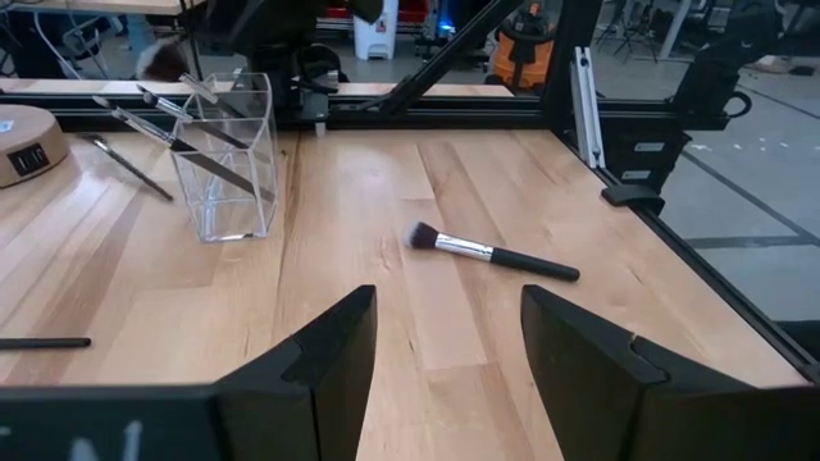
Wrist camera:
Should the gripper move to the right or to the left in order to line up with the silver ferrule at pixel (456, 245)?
right
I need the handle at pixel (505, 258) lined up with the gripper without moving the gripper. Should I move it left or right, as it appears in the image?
left
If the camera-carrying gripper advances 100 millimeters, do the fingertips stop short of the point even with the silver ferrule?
Yes.
